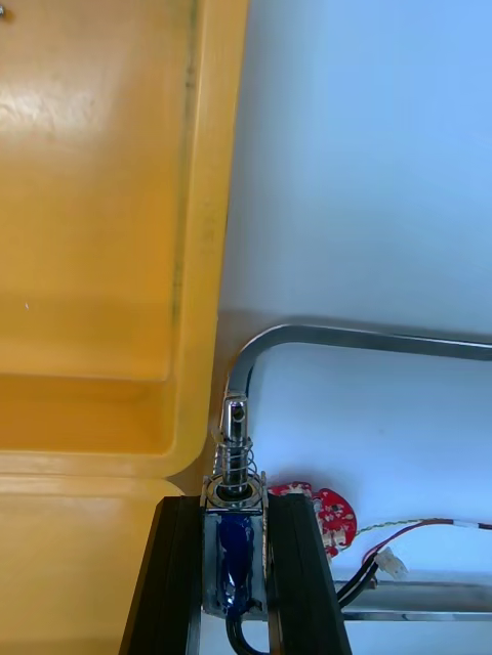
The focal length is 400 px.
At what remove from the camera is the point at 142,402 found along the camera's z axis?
0.803 ft

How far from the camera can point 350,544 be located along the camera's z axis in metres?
0.333

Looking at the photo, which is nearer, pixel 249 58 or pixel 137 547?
pixel 249 58

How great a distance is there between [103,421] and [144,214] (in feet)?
0.387

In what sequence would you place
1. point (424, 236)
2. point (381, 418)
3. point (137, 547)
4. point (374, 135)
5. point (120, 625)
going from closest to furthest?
point (374, 135) → point (424, 236) → point (381, 418) → point (137, 547) → point (120, 625)

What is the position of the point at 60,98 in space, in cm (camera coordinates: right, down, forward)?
(-8.8, -11.0, 20.0)

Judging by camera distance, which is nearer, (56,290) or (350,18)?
(350,18)

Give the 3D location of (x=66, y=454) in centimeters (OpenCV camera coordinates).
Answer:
(-8.5, 6.9, 20.1)

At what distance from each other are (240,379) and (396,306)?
11.1 cm

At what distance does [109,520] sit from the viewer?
302 millimetres

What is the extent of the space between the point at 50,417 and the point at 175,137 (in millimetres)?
167

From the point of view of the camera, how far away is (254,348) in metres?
0.239

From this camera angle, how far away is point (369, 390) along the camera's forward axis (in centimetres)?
27.9

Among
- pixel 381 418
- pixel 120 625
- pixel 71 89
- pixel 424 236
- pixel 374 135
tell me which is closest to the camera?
pixel 71 89

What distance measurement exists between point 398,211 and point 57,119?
0.636 feet

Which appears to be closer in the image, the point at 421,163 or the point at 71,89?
the point at 71,89

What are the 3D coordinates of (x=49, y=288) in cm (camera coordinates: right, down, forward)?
(-10.9, -1.7, 23.4)

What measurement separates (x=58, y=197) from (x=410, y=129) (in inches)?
7.75

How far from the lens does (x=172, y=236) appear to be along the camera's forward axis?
230 mm

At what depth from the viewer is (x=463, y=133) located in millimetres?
225

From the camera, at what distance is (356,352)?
0.268 m

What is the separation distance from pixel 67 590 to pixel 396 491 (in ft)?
0.914

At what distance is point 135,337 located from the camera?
251mm
